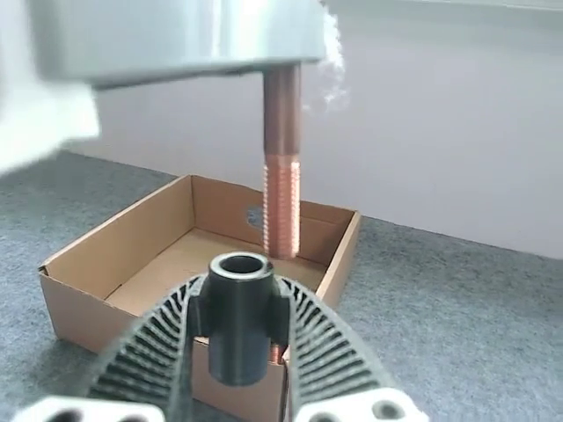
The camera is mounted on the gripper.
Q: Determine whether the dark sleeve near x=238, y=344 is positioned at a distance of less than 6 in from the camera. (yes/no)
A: yes
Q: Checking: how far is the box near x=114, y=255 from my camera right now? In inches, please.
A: Approximately 13.4 in.
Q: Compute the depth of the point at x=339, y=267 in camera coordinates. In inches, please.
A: Estimated at 11.7 in.
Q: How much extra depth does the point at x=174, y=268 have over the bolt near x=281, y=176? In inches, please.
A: Something like 11.7 in.
